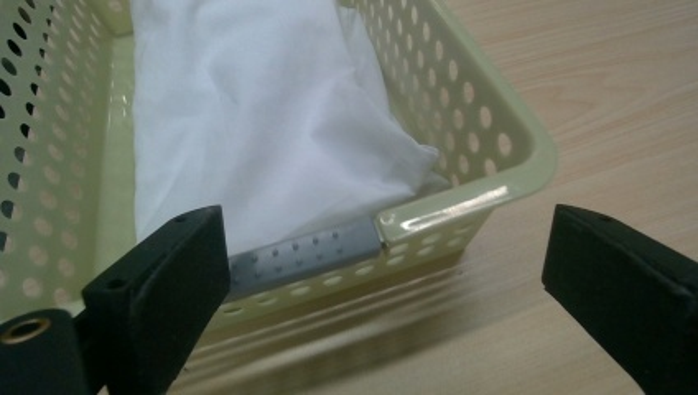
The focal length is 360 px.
closer to camera: the spot at column 180, row 129 or the spot at column 180, row 287?
The spot at column 180, row 287.

Need depth of the spot at column 446, row 102 from the camera. Report lengths in centimetres.
About 17.1 centimeters.

Where along the depth axis is the white cloth at column 272, row 124, counting from the camera? Report lengths in centimetres.
The camera is 19.9 centimeters from the white cloth at column 272, row 124.

Of the two, the spot at column 629, row 142 and the spot at column 22, row 129, which one is farther back?
The spot at column 629, row 142, I'd say.

Does the spot at column 13, row 283 sit beyond the 20 centimeters mark from the camera?
no

